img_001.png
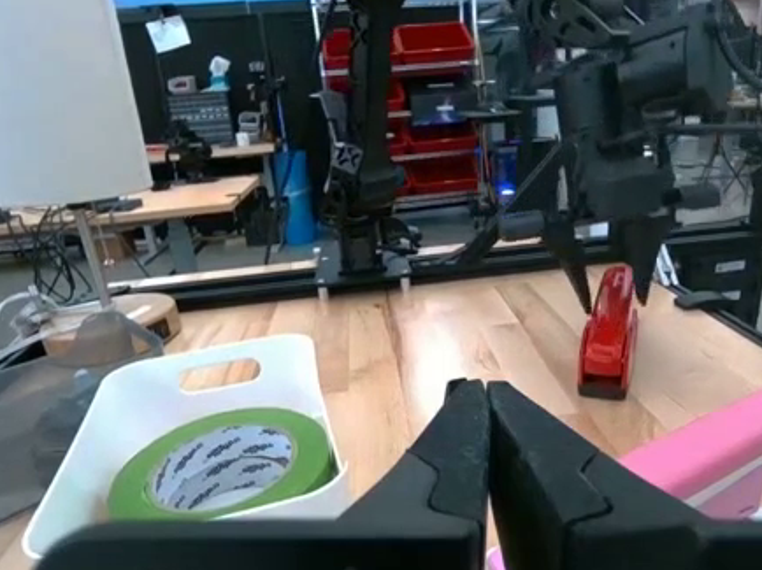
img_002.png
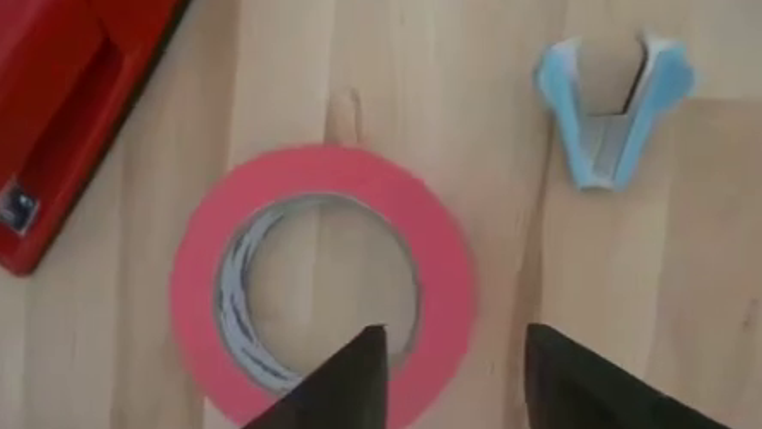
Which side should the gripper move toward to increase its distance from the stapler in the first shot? left
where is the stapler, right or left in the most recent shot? left
